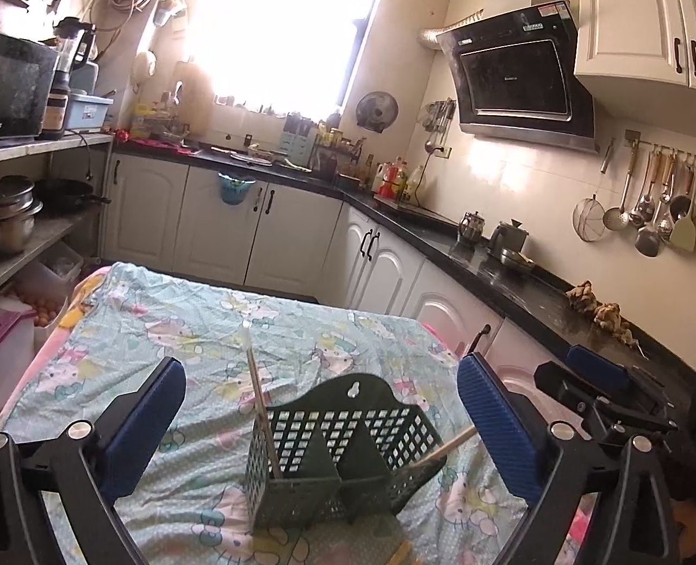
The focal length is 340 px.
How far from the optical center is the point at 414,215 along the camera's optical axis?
1391 mm

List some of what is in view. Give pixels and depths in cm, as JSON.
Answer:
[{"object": "dark-green perforated plastic caddy", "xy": [345, 462], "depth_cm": 32.1}]

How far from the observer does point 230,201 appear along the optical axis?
1526 millimetres

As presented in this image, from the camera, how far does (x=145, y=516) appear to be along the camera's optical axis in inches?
8.40

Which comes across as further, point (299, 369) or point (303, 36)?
point (303, 36)

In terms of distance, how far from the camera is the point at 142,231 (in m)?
1.47

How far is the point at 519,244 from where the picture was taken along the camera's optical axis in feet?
4.08

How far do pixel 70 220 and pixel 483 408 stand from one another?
1.52m

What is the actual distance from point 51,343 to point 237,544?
381 mm

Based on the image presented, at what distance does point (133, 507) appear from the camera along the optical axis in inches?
8.48

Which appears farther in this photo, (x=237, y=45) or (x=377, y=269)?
(x=237, y=45)

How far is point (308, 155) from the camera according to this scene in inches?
82.69

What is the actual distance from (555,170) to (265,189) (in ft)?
4.49

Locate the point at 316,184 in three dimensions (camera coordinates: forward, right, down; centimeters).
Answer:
(169.2, -15.8, -51.1)

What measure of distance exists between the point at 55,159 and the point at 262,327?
1572 mm

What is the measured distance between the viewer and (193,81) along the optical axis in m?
1.66

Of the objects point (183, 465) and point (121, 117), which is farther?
point (121, 117)

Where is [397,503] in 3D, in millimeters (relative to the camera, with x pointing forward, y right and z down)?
(316, 62, 250)
